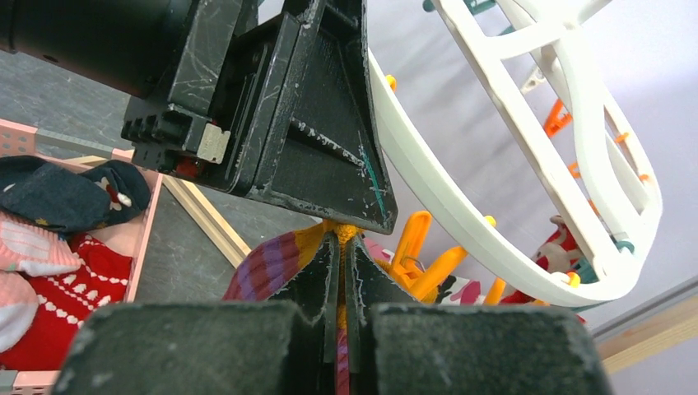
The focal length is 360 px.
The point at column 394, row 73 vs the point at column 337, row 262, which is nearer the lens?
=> Of the point at column 394, row 73 and the point at column 337, row 262, the lower depth value goes to the point at column 337, row 262.
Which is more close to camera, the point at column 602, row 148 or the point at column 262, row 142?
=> For the point at column 602, row 148 versus the point at column 262, row 142, closer to the camera is the point at column 262, row 142.
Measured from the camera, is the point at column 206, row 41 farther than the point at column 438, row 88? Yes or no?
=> No.
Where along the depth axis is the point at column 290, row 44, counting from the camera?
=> Along the camera's viewing axis, the point at column 290, row 44 is 9.5 cm out.
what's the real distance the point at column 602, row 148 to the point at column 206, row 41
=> The estimated distance from the point at column 206, row 41 to the point at column 602, row 148 is 27.9 cm.
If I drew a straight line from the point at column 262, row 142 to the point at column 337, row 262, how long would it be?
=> Straight-line distance, the point at column 262, row 142 to the point at column 337, row 262: 4.1 cm.
